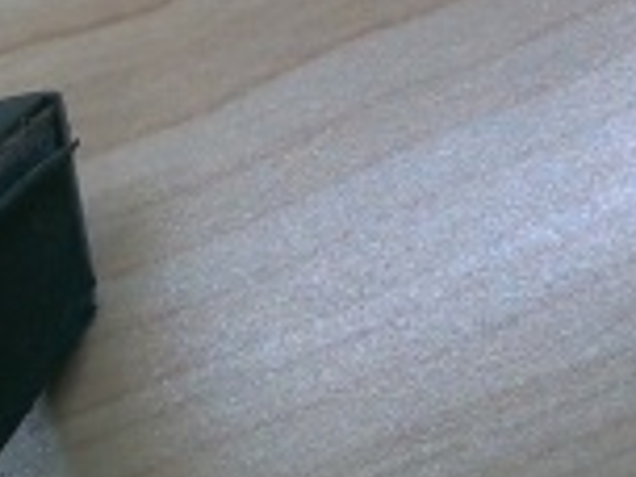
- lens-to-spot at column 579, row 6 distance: 4.2 in
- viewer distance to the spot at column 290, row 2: 4.4 in
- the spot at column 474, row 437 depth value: 3.7 in
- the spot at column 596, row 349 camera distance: 3.7 in
